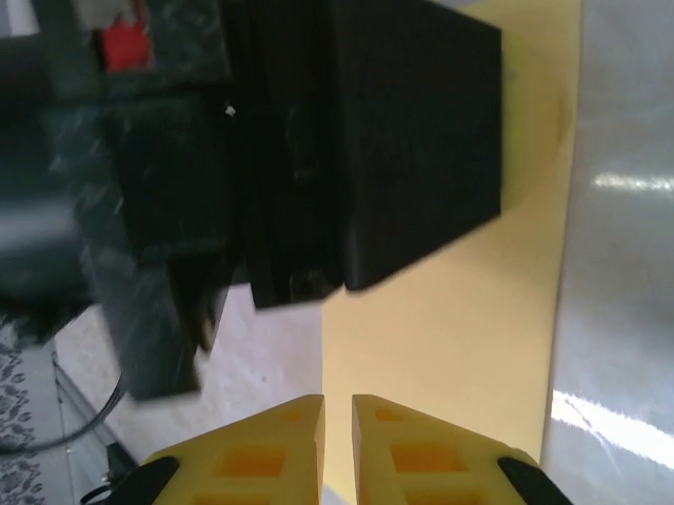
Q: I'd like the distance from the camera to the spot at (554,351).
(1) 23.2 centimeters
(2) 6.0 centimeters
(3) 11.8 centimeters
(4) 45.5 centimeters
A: 3
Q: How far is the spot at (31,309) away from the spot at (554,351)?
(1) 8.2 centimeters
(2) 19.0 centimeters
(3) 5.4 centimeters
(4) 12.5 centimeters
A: 4
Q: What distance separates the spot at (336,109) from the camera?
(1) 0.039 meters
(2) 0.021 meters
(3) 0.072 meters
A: 3
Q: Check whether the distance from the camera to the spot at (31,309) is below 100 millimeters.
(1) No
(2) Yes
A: 2
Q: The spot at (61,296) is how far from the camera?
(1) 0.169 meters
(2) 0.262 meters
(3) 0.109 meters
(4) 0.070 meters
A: 4
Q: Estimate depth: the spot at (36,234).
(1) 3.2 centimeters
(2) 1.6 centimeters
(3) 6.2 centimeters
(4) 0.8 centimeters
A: 3
